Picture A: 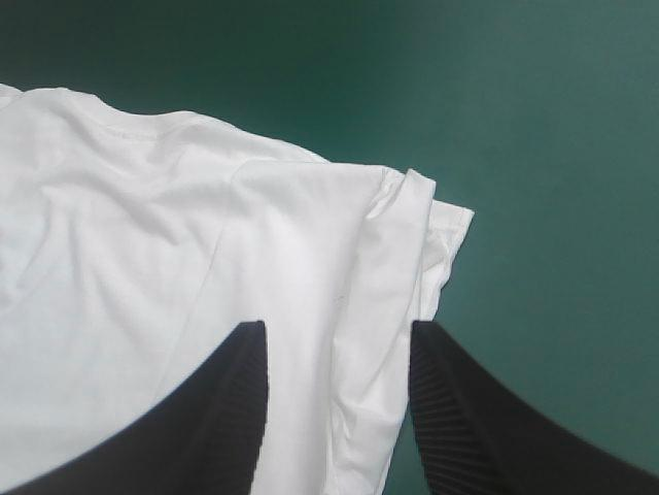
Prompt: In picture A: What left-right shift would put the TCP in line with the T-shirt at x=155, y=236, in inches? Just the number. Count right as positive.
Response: -5.7

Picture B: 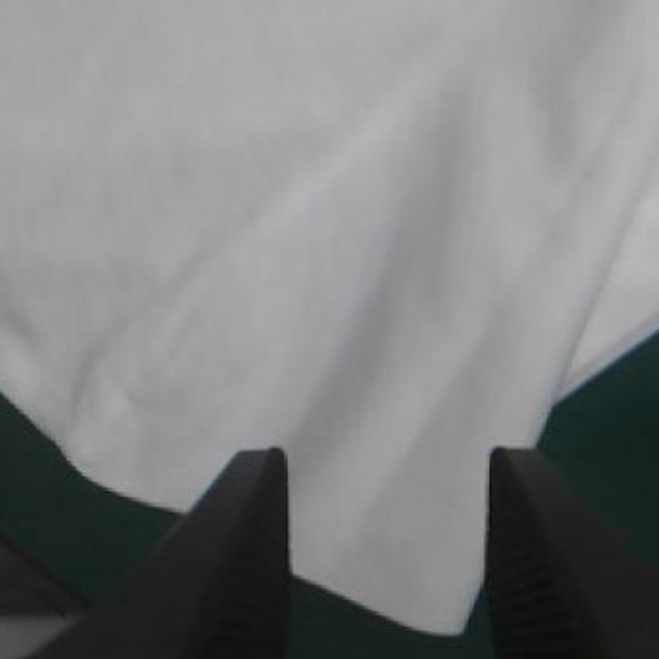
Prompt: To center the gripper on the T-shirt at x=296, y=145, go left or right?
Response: left

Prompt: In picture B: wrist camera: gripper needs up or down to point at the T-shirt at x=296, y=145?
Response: up

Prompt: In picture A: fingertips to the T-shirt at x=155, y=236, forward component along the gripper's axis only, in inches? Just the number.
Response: 11.1

